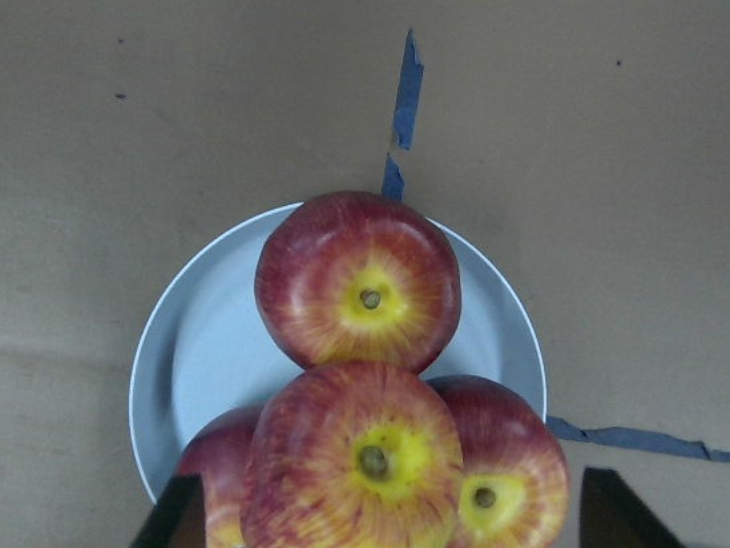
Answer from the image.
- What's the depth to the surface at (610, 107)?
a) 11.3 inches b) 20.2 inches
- a
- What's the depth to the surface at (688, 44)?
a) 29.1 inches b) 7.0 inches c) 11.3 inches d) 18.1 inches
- c
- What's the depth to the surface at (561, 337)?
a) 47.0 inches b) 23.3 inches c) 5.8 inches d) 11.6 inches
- d
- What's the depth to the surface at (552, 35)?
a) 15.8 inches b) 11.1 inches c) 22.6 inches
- b
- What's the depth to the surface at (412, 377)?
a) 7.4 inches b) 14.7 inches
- a
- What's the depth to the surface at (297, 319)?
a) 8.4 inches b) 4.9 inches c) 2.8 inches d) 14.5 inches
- a
